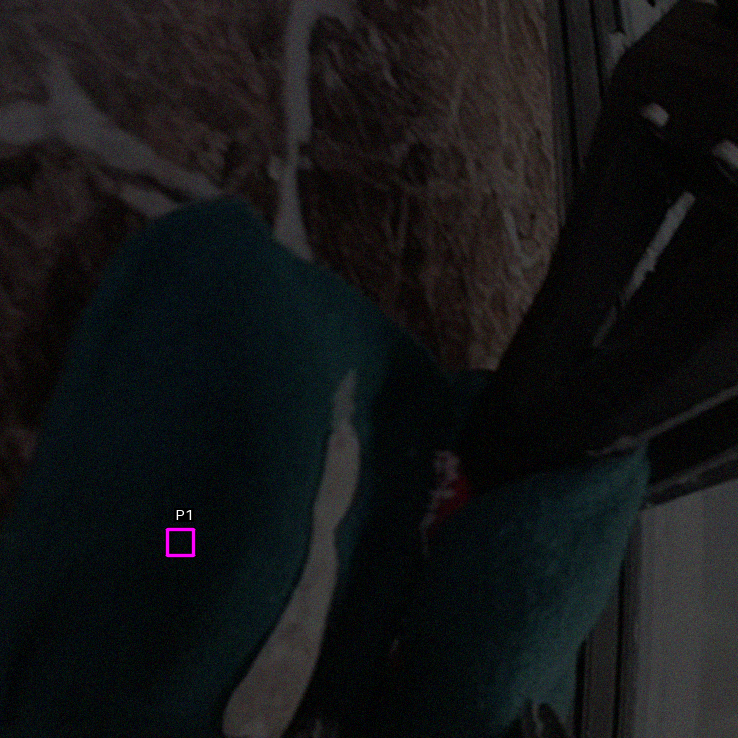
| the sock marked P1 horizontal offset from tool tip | left: 27 mm |
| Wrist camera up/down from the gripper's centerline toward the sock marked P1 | up |
